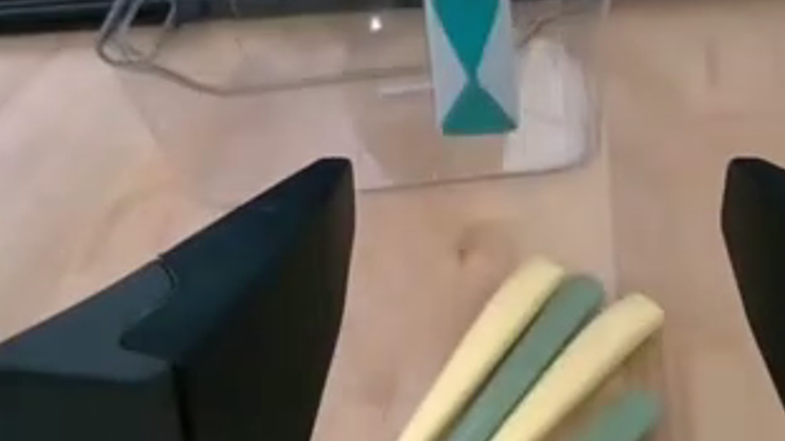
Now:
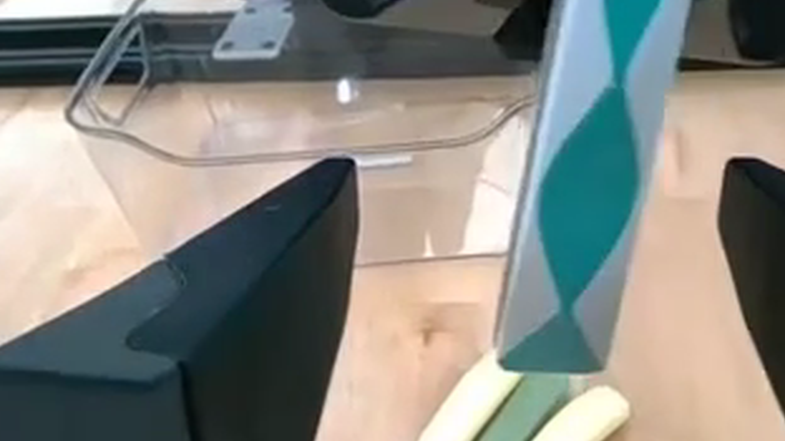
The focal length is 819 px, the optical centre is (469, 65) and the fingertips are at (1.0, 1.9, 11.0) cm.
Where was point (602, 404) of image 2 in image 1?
[633, 314]
